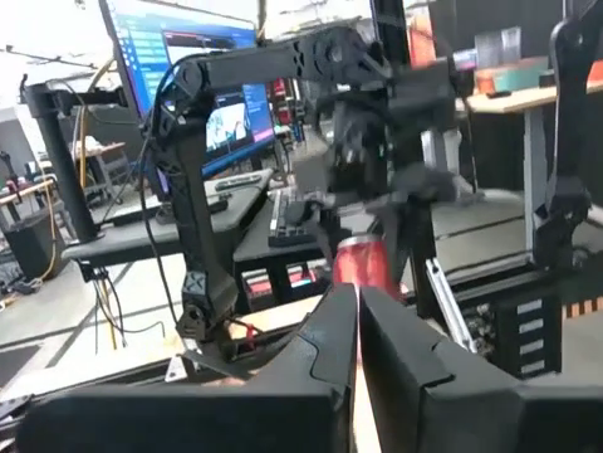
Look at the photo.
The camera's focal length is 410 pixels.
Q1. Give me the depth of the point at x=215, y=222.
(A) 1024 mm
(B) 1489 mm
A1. A

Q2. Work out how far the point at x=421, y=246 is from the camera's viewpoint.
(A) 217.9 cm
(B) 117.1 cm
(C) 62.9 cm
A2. C

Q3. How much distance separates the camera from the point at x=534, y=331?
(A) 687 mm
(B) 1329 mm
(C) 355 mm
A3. A

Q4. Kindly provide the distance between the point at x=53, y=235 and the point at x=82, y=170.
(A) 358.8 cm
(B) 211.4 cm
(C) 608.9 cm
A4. A

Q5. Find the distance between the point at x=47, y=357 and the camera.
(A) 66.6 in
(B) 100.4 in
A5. B

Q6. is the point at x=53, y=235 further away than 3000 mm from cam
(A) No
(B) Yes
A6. B

